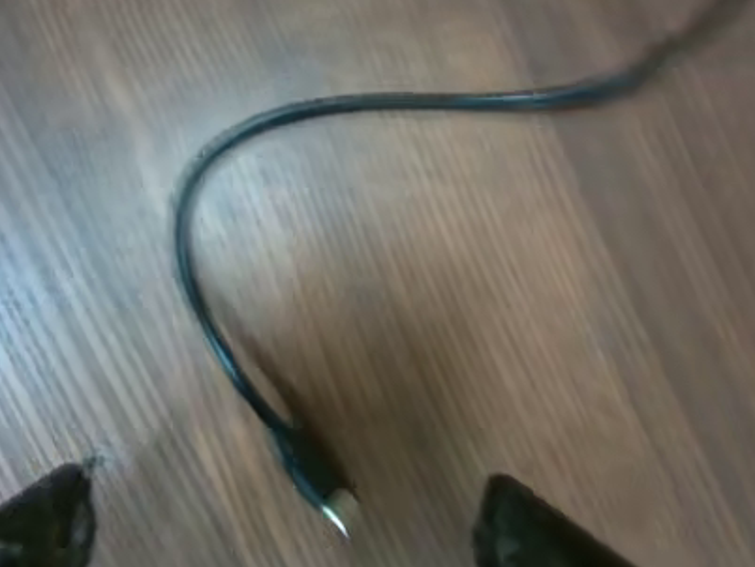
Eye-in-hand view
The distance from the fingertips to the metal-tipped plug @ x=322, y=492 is 5.2cm.
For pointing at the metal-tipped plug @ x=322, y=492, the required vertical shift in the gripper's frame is down.
